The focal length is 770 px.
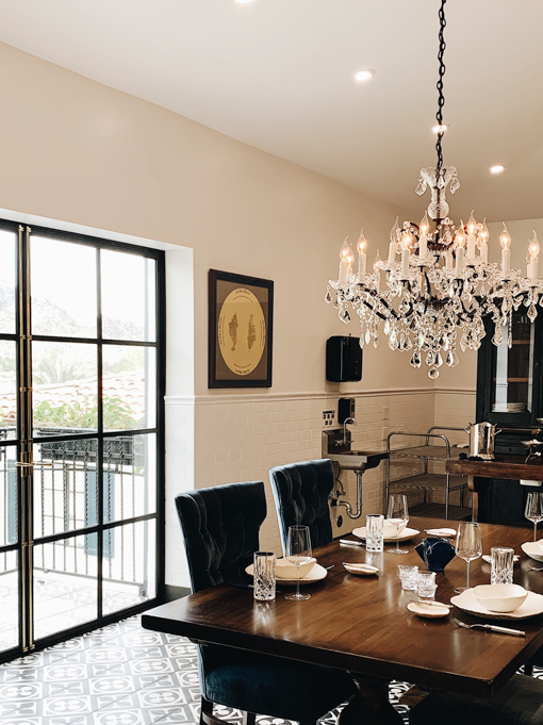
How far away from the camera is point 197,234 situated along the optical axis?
15.4 ft

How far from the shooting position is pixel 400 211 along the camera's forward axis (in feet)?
24.1

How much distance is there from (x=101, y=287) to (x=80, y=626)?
189cm

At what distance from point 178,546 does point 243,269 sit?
1846 millimetres

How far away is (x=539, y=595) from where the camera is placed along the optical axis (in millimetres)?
2390

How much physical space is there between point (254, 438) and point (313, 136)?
1.99 meters

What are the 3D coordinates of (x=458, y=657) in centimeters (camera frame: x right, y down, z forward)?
(48, 75, 189)

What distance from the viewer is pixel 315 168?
5.80 m

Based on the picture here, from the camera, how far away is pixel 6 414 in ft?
12.4

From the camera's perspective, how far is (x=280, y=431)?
5.47 meters

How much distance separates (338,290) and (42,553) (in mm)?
2155

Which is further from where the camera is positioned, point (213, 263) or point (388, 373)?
point (388, 373)

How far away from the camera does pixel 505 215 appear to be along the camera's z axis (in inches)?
291

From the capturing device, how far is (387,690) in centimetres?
248

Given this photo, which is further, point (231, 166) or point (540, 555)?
point (231, 166)

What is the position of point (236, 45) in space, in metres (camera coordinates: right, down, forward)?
(-0.16, -1.44, 3.65)

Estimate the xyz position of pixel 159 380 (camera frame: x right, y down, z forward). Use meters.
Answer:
(-0.69, 0.12, 4.73)

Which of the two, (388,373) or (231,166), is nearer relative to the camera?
(231,166)

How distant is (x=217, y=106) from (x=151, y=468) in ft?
7.02

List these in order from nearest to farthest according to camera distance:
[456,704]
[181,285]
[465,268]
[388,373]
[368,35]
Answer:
[456,704], [465,268], [368,35], [181,285], [388,373]

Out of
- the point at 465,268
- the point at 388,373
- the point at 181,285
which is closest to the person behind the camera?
the point at 465,268

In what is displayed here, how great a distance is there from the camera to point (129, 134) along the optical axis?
424cm

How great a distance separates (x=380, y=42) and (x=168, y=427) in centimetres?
243
